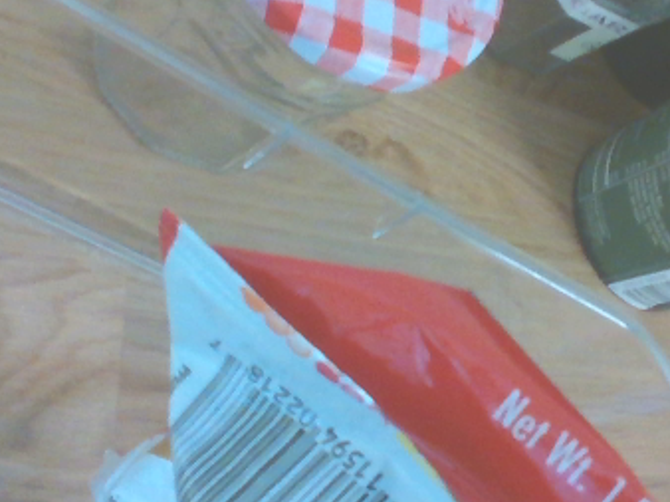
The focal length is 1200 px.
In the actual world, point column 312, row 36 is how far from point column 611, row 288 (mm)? My estimate is 211mm.
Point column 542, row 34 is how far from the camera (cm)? 43cm or so.
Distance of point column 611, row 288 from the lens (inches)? 18in, roughly.
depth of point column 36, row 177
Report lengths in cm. The depth is 34cm.
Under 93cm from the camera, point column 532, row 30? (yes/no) Yes
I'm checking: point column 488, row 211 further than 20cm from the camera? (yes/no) Yes
